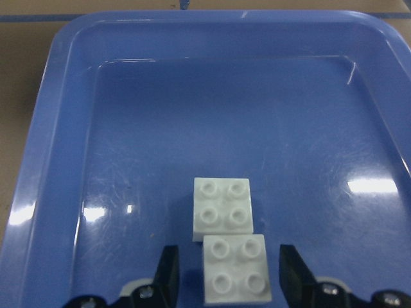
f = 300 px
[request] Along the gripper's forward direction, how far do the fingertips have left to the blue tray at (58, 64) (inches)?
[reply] 2
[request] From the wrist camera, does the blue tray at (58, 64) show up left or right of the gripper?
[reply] left
